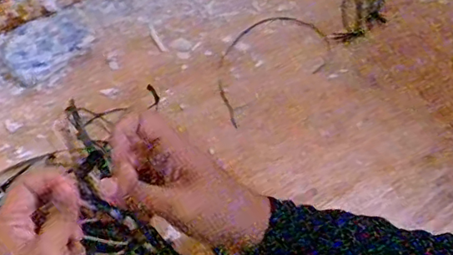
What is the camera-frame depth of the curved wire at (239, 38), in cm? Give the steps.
Edges: (230, 121), (325, 34)
Actual size across the line of sight ≈ 14.1 cm
Size in the image = sqrt((325 - 230)^2 + (121 - 34)^2) = 129 px
Focal length ≈ 550 px
Distance = focal length * actual size / size in the image = 550 * 14.1 / 129 = 60.1 cm
